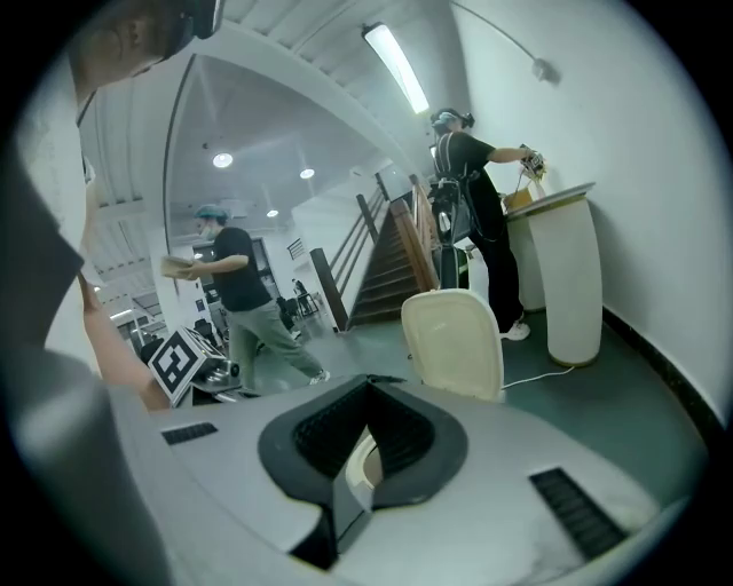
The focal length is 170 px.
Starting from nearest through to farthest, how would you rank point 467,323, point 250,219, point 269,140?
point 467,323, point 269,140, point 250,219

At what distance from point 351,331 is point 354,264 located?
4.503 ft

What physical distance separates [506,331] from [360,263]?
291.8 centimetres

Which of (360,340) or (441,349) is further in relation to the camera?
(360,340)

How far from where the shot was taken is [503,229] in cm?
83.5

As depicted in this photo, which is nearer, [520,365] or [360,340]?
[520,365]

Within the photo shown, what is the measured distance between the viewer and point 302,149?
13.510 ft

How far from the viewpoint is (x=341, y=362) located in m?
1.711

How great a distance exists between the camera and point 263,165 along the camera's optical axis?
4.126 m

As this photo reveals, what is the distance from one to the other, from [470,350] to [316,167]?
6715 millimetres

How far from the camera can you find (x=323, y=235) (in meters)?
2.980

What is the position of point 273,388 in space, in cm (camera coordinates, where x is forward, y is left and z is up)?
(159.8, 101.9, -108.9)

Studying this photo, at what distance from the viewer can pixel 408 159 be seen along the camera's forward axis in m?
2.877

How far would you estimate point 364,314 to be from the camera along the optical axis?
105.66 inches

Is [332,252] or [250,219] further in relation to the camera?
[250,219]

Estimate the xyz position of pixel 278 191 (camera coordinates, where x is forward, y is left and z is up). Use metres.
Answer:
(5.580, 3.290, 3.657)

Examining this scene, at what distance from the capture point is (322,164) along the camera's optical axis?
5.012 metres

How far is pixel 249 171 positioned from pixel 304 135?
2016 millimetres

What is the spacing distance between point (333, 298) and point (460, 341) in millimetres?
2454

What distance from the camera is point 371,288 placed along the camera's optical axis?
309.5 centimetres

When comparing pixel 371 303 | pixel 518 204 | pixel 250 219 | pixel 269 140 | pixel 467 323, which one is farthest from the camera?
pixel 250 219

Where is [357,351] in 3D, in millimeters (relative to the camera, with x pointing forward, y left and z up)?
(1826, 95, -692)

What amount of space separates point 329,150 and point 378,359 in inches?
235.85
